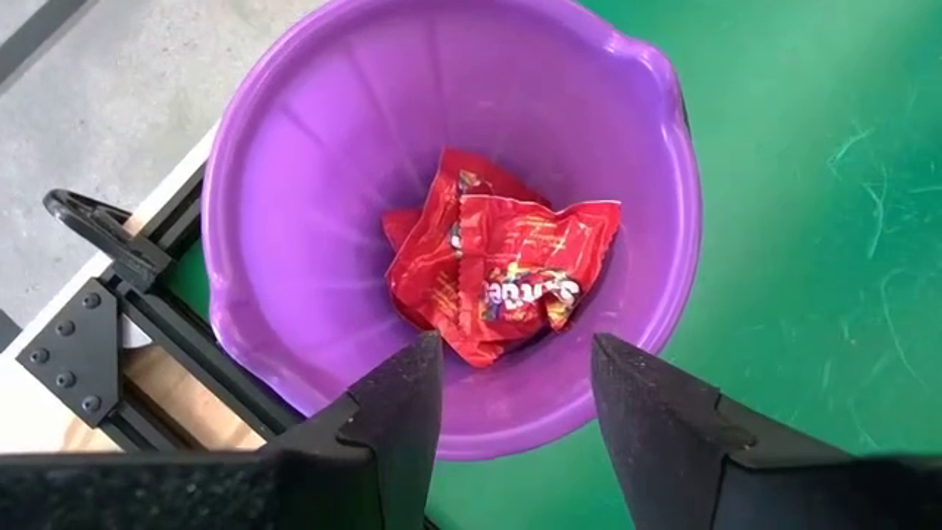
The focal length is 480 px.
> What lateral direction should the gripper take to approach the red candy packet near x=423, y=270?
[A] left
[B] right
A
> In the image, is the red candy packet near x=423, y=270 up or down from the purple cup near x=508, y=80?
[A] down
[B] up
A
